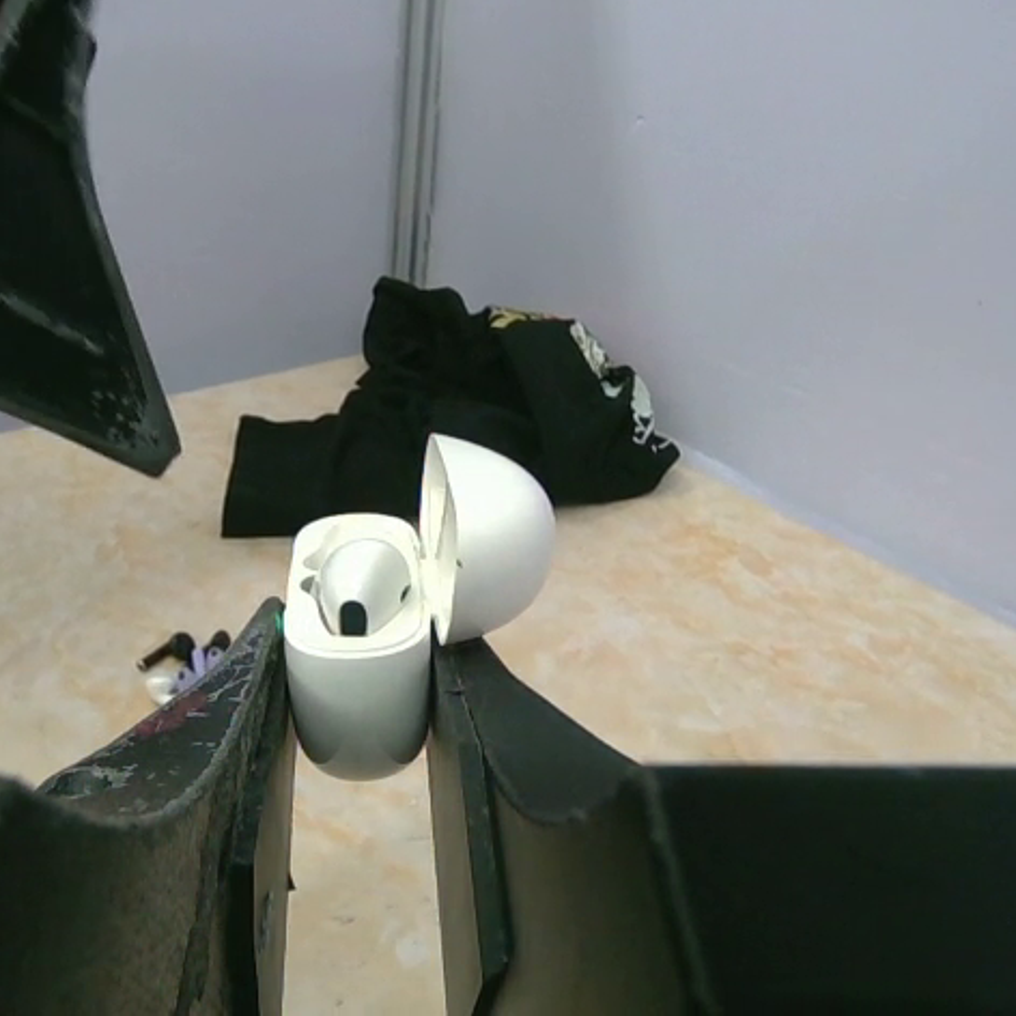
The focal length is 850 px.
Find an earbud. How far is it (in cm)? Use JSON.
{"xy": [360, 586], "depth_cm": 11.8}
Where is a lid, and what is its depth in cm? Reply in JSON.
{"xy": [485, 511], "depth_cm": 11.5}
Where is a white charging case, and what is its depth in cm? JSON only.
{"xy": [478, 552], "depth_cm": 11.2}
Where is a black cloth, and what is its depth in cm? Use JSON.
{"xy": [513, 382], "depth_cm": 64.7}
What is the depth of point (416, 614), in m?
0.118
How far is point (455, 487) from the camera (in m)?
0.117
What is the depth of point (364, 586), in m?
0.118
